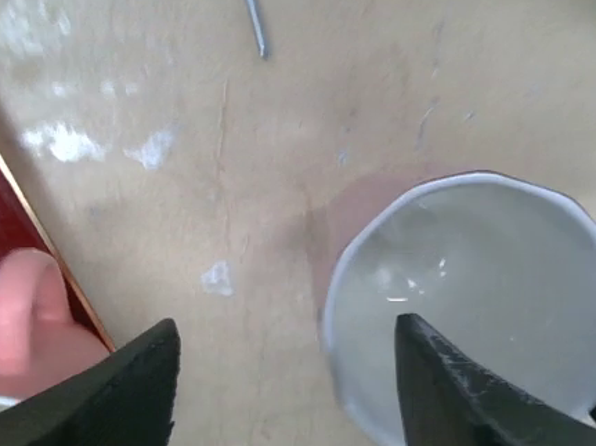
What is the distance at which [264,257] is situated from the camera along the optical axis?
0.977 ft

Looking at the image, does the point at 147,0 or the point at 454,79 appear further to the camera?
the point at 454,79

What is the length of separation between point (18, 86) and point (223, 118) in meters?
0.089

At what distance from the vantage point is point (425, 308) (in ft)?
0.719

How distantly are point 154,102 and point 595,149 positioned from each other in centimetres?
23.4

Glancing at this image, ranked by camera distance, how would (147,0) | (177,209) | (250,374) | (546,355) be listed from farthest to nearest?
(250,374), (177,209), (147,0), (546,355)

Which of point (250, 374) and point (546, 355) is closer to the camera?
point (546, 355)

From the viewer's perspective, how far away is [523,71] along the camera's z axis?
0.302m

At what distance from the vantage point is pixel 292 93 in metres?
0.283

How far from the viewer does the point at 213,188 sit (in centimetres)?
28.6

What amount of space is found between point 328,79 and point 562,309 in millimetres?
156

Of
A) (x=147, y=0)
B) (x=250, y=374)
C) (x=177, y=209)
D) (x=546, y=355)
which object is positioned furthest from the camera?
(x=250, y=374)

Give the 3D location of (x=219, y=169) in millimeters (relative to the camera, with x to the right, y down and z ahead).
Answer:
(-37, -26, 284)

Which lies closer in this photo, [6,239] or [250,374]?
[6,239]

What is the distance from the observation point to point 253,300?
301mm

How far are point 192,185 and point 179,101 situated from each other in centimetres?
3.9

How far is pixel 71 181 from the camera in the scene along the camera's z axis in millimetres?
273

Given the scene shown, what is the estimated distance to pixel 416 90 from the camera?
29.4 centimetres

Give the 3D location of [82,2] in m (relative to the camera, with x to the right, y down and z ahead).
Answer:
(-0.093, -0.095, 0.259)

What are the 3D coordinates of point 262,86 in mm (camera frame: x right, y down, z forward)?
(-17, -64, 280)

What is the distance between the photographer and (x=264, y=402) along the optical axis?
31.4 centimetres

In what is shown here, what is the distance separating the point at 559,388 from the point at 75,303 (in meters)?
0.202

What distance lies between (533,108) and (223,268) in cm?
18.1
